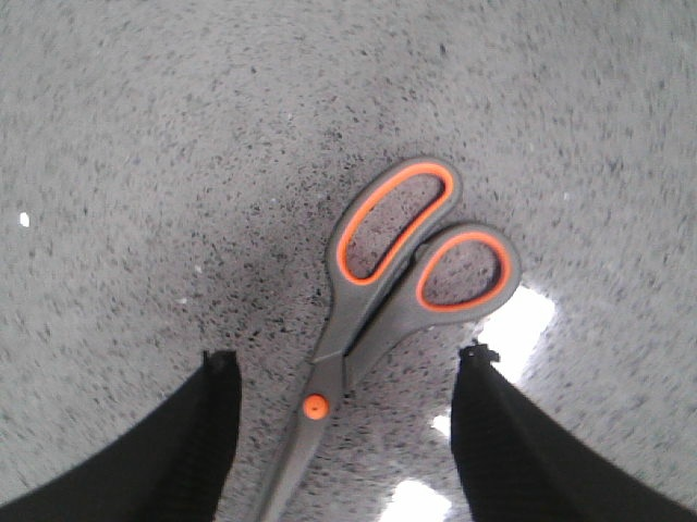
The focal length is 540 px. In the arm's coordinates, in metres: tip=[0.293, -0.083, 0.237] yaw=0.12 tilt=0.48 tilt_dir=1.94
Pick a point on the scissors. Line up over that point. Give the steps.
Scissors: pixel (381, 307)
Where the gripper would land: (373, 344)
Error right in the picture ≈ 0.003 m
Error up in the picture ≈ 0.016 m
Picture right, in the arm's axes = (cos(yaw), sin(yaw)) = (cos(0.12), sin(0.12)) = (0.993, 0.120)
Picture up, in the arm's axes = (-sin(yaw), cos(yaw)) = (-0.120, 0.993)
Move = error right * picture right + error up * picture up = 0.003 * (0.993, 0.120) + 0.016 * (-0.120, 0.993) = (0.001, 0.016) m
New position = tip + move = (0.293, -0.083) + (0.001, 0.016) = (0.294, -0.067) m
Length of the move = sqrt(0.001^2 + 0.016^2) = 0.016 m
Lined up before the move (within 0.02 m)? 0.016 < 0.02, so yes
